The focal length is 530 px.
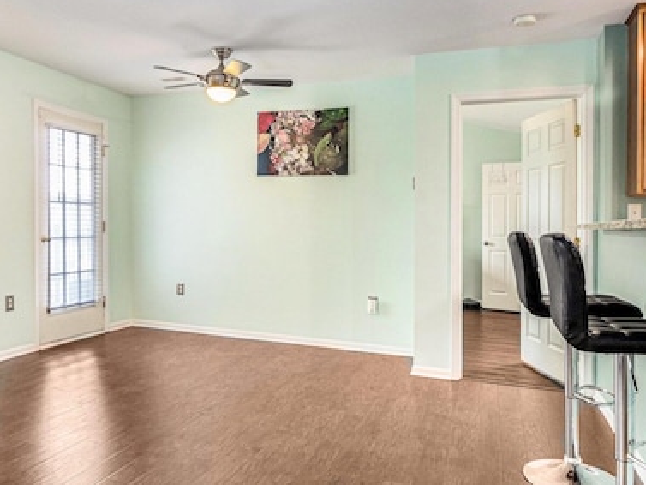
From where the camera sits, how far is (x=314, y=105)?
493cm

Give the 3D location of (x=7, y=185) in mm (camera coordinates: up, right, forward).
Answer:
(459, -2560, 4118)

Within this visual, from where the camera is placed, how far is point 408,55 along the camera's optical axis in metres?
4.12

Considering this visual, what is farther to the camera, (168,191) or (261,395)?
(168,191)

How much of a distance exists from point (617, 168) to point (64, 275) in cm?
453

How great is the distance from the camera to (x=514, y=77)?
3.91 metres

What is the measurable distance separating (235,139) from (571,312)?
409cm

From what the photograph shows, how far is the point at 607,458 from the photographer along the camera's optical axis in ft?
8.82

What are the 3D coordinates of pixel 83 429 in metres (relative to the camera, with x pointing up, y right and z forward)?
(-1.00, -1.29, 2.76)

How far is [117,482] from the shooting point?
7.25ft

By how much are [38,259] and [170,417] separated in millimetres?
2298

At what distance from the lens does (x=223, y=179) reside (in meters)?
5.25

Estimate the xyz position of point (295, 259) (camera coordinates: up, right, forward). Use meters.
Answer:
(-0.16, -0.27, 5.03)

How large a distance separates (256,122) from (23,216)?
7.37ft

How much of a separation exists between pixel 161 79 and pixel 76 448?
11.1 feet

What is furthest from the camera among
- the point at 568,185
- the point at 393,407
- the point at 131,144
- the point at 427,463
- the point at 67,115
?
the point at 131,144

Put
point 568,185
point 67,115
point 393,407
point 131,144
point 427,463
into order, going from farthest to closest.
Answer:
point 131,144 > point 67,115 > point 568,185 > point 393,407 > point 427,463

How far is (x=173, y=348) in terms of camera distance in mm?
4648

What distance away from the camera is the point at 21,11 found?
10.5 ft

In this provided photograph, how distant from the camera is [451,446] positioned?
2717mm

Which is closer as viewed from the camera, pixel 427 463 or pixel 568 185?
pixel 427 463

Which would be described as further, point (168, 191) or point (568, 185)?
point (168, 191)

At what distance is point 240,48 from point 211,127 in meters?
1.46
